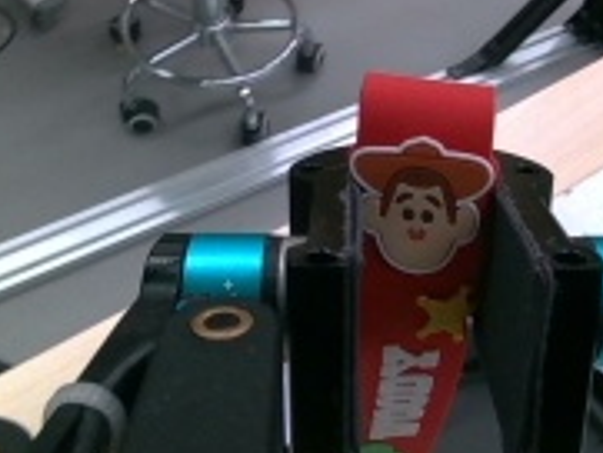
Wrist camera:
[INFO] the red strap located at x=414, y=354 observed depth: 11.0 cm
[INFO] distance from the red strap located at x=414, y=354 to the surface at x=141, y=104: 122.0 cm
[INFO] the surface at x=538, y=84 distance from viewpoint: 141.0 cm
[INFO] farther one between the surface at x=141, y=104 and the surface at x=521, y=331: the surface at x=141, y=104
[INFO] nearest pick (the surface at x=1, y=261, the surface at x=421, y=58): the surface at x=1, y=261
